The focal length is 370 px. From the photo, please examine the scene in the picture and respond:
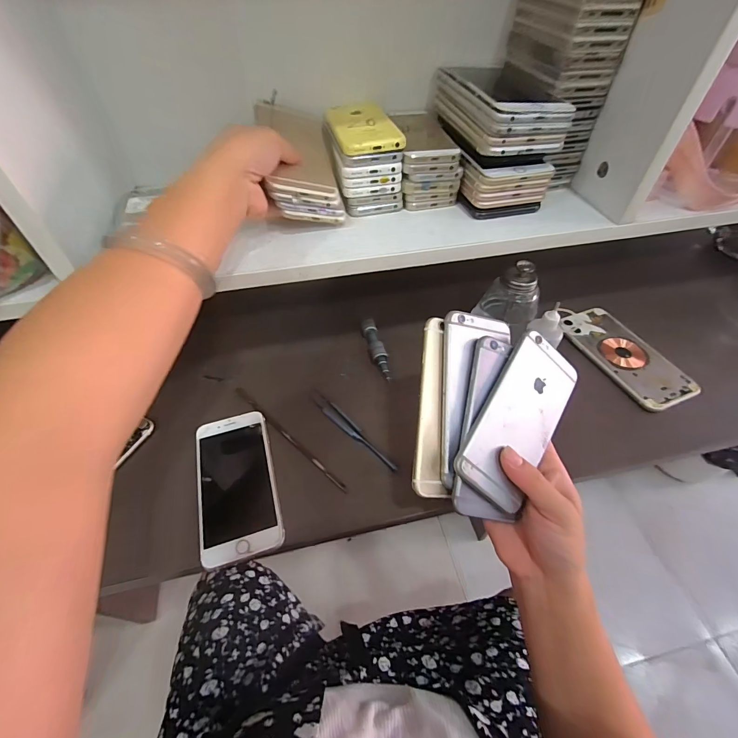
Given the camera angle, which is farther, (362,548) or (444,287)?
(362,548)

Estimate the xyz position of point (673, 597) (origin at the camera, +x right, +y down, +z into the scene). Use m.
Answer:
(0.821, 0.617, 0.993)

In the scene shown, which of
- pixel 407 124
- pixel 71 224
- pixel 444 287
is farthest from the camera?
pixel 444 287

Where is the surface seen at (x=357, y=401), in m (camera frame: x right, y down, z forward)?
(-0.012, 0.034, 0.390)

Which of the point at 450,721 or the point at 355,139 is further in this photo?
the point at 355,139

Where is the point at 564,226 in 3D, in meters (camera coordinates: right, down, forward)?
(0.194, -0.142, 0.365)

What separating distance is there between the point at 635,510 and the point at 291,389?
4.134ft

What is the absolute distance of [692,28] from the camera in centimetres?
27.3

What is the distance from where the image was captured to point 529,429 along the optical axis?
28.7cm

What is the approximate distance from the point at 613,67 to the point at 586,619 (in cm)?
46.0

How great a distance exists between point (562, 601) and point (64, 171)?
507 millimetres

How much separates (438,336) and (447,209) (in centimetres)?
17.5

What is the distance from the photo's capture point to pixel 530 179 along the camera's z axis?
1.147ft

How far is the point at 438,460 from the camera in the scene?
276 mm

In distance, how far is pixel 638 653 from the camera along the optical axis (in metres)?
0.962

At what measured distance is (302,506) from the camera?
0.322 m

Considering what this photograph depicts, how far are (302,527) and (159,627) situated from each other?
95.7 centimetres

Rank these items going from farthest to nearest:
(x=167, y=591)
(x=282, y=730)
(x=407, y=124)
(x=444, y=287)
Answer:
(x=167, y=591)
(x=444, y=287)
(x=407, y=124)
(x=282, y=730)

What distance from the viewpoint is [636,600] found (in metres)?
1.009

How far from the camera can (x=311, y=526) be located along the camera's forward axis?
0.313 metres

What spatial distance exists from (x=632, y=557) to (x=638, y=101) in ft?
3.933

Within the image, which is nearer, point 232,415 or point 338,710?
point 338,710

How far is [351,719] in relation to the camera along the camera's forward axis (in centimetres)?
24.1
